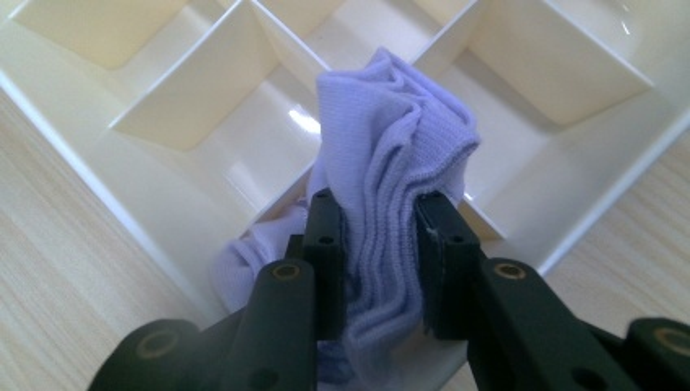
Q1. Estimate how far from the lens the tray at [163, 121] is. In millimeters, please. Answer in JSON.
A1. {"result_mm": 132}

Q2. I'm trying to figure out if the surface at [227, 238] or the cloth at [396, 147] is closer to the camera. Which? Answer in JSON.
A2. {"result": "cloth at [396, 147]"}

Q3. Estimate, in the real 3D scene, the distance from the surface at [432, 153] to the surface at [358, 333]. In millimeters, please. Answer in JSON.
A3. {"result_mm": 49}

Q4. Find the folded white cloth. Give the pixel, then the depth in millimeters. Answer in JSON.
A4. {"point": null, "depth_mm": null}

